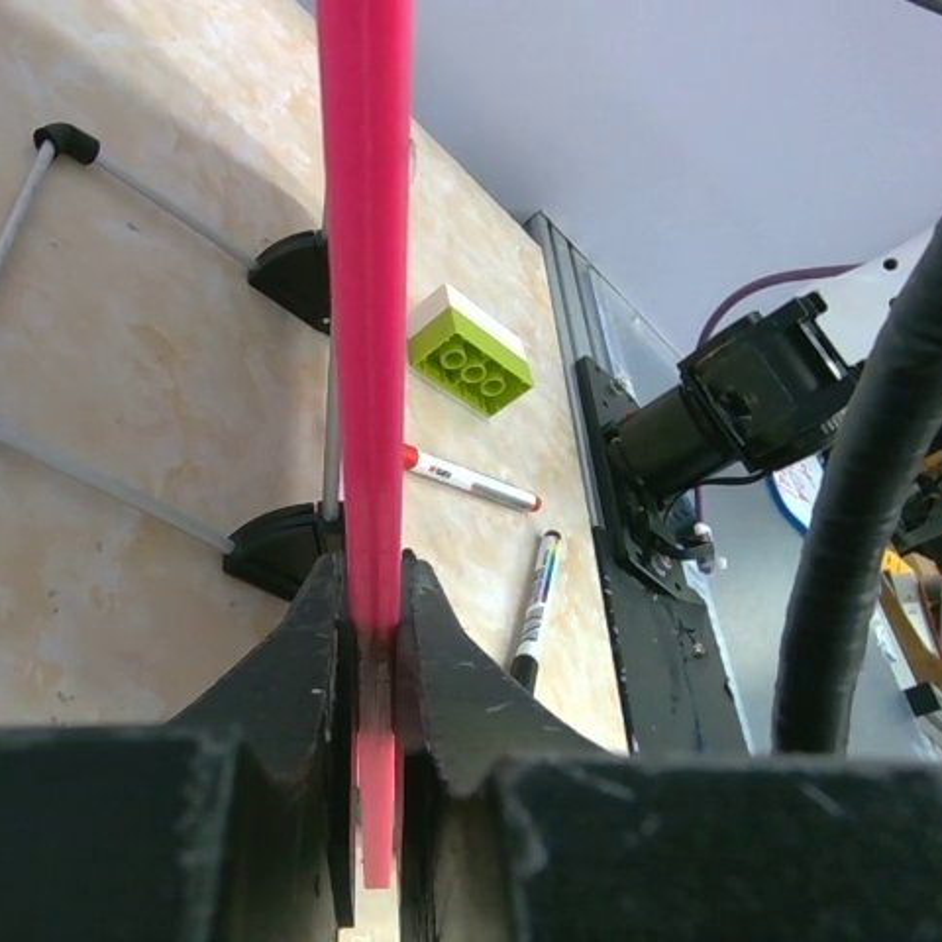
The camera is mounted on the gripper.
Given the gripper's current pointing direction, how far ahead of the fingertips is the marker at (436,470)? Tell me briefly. About 170 millimeters.
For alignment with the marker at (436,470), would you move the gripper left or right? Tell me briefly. That's right.
